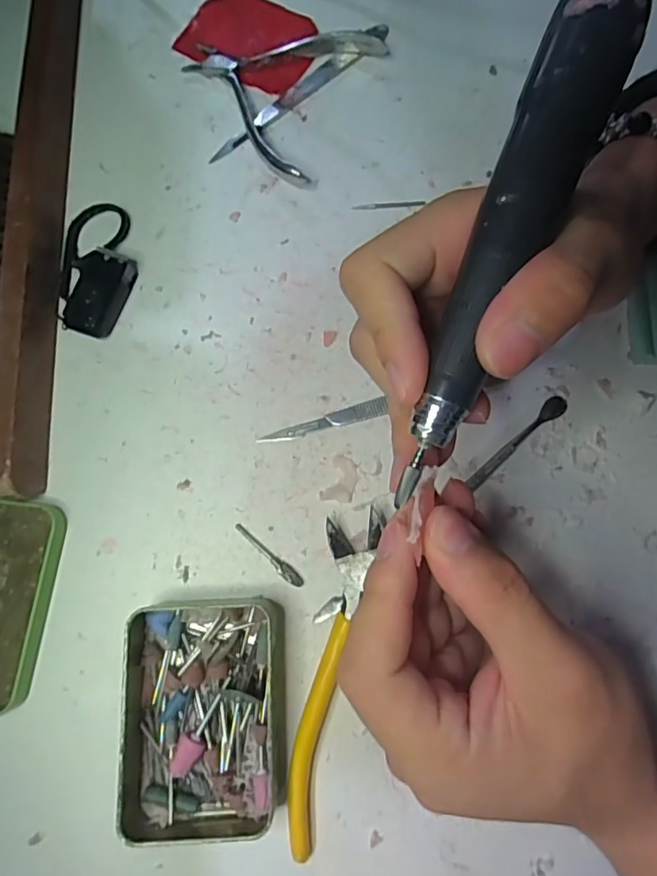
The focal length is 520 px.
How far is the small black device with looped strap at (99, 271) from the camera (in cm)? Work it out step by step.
Opposite edges: (105, 203), (95, 339)
Physical span across the view ≈ 7.5 cm
Apparent span = √((105 - 95)² + (339 - 203)²) = 136 px
Distance = focal length × physical span / apparent span = 520 × 7.5 / 136 = 28.7 cm
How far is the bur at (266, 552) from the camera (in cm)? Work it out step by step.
Opposite edges: (237, 523), (301, 587)
Physical span across the view ≈ 4.5 cm
Apparent span = √((301 - 237)² + (587 - 523)²) = 91 px
Distance = focal length × physical span / apparent span = 520 × 4.5 / 91 = 25.7 cm
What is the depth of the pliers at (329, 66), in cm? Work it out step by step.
Opposite edges: (205, 56), (388, 55)
Physical span across the view ≈ 10.9 cm
Apparent span = √((388 - 205)² + (56 - 55)²) = 183 px
Distance = focal length × physical span / apparent span = 520 × 10.9 / 183 = 31.0 cm
